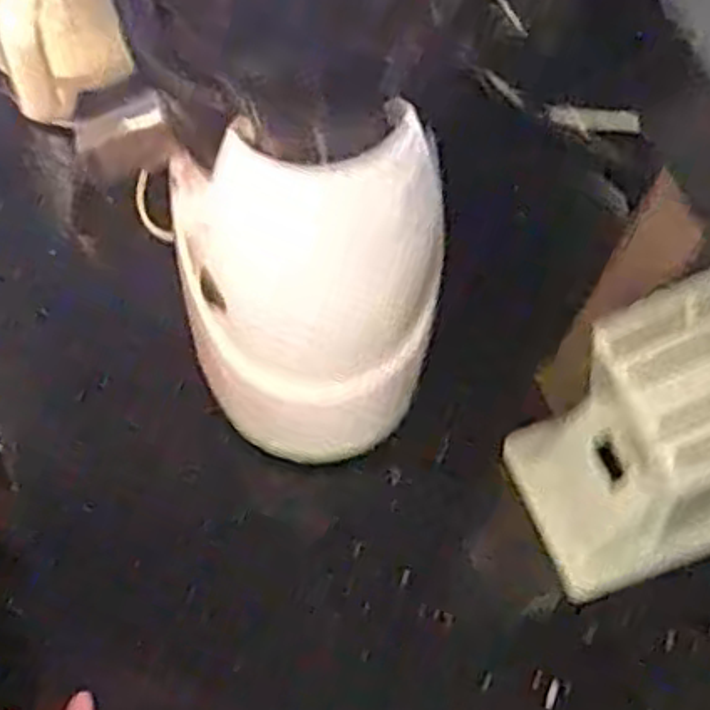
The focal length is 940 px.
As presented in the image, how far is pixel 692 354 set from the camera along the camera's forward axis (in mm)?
410

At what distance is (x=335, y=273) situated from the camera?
0.477 metres

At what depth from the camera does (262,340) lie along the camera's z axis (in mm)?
493

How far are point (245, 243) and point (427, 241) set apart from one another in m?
0.094

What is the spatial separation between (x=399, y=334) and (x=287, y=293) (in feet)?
0.200

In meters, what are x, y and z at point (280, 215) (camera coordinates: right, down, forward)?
(-0.038, -0.068, 0.476)

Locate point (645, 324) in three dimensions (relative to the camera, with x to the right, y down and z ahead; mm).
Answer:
(122, -11, 417)

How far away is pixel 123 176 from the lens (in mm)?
728

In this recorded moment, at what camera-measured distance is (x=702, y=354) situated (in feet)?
1.343

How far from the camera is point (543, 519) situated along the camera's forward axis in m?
0.571

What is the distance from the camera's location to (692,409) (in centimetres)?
40.4

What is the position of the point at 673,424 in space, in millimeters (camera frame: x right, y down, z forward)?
(132, 31, 405)

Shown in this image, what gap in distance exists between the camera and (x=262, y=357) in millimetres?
495

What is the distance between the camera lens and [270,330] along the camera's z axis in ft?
1.613
